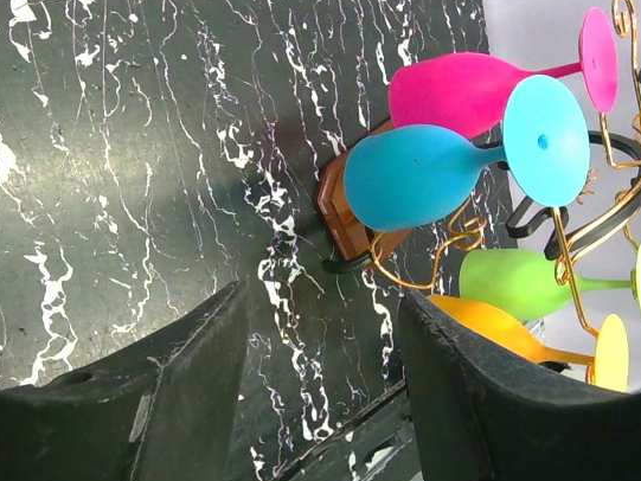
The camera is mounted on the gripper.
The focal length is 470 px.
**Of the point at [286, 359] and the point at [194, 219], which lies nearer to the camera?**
point at [194, 219]

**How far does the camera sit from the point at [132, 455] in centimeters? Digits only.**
6.3

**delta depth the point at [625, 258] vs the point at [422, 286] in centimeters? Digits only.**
10.4

